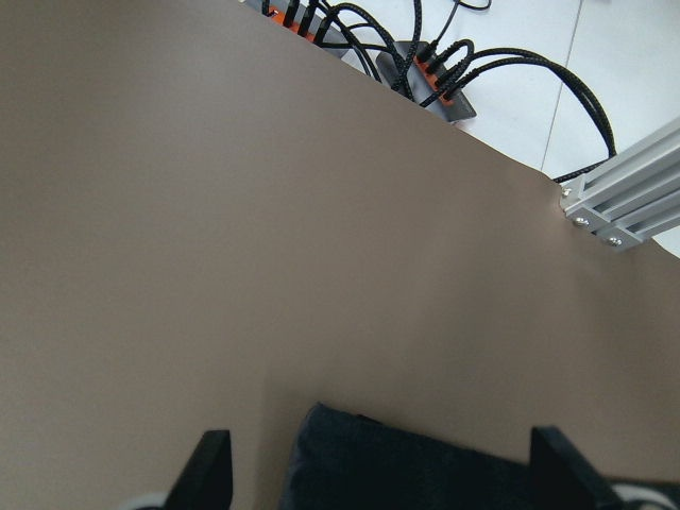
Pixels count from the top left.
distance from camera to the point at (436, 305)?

~13.3 in

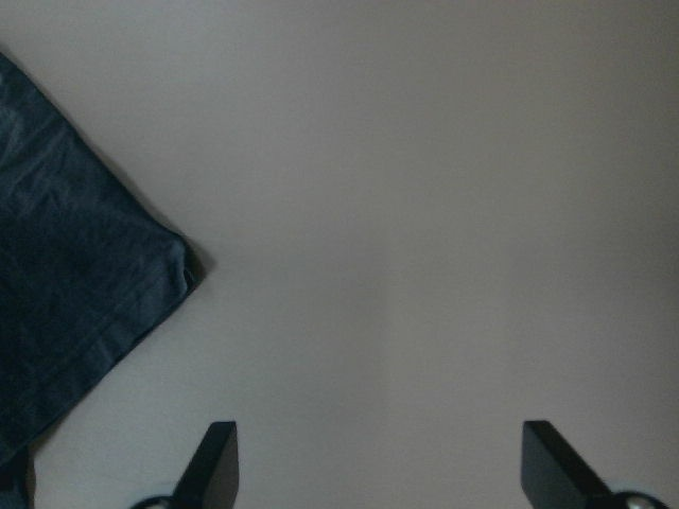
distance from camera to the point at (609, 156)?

~10.9 in

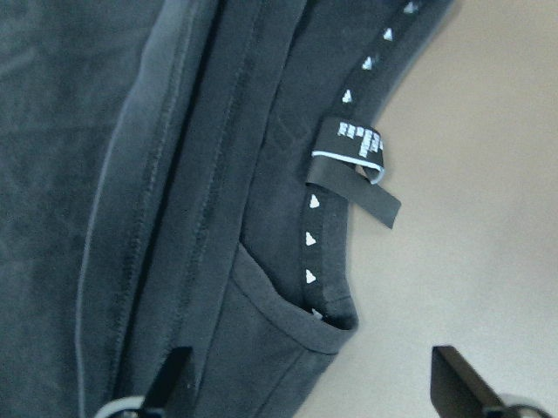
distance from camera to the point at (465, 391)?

~4.4 in

